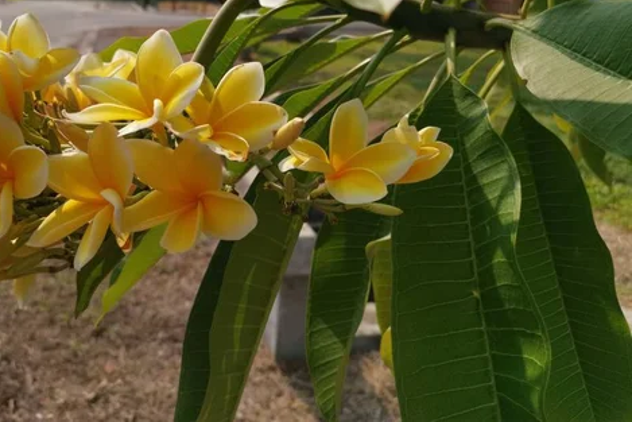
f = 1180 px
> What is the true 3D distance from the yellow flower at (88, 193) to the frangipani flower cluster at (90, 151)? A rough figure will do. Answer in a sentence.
The real-world distance between the yellow flower at (88, 193) and the frangipani flower cluster at (90, 151) is approximately 2 centimeters.
